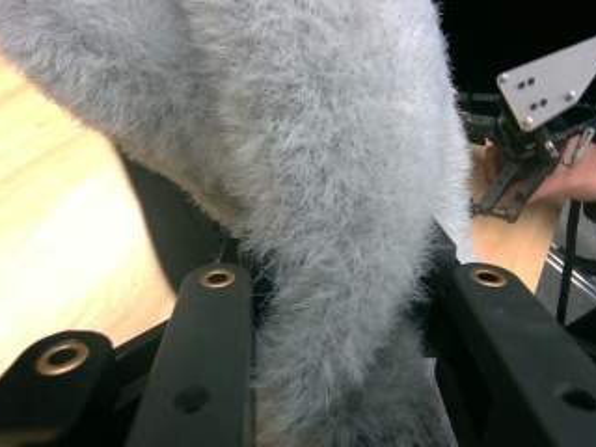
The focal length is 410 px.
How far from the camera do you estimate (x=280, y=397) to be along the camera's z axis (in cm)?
7.7

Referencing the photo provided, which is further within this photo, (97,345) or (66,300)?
(66,300)

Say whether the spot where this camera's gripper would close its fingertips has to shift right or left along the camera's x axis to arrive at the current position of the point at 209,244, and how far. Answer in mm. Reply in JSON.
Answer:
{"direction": "left", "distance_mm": 73}

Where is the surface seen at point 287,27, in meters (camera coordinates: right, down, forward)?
(-0.002, -0.039, 0.080)

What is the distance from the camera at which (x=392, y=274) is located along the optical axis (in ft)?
0.268

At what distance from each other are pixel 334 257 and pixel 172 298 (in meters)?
0.229

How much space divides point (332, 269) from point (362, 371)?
0.021m

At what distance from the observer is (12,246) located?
0.270 meters

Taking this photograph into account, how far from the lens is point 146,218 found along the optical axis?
30.6 centimetres

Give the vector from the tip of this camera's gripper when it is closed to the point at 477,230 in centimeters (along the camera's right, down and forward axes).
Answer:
(17.1, 1.1, 28.7)

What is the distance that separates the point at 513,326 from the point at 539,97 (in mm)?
308

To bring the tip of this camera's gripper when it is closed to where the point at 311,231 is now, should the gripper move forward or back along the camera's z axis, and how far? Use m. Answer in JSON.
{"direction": "back", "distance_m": 0.026}

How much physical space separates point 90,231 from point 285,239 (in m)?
0.253

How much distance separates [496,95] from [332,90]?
351 millimetres

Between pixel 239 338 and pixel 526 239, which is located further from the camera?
pixel 526 239

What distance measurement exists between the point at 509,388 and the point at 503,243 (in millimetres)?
388

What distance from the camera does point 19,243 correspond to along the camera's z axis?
273mm

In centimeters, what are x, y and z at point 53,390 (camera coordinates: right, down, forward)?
(-3.2, 2.2, 5.3)

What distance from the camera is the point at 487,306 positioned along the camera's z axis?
0.067m

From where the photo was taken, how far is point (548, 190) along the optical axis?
0.361 m

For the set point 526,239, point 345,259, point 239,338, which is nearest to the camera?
point 239,338

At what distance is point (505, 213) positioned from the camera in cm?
34.1

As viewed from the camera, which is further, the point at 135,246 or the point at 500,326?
the point at 135,246

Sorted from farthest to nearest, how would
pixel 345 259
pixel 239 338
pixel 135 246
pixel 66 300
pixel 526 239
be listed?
pixel 526 239
pixel 135 246
pixel 66 300
pixel 345 259
pixel 239 338

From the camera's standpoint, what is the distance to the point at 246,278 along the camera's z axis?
0.255 ft

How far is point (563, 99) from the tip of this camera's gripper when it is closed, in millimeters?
283

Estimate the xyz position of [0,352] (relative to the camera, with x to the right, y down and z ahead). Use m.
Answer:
(-0.177, 0.077, 0.241)
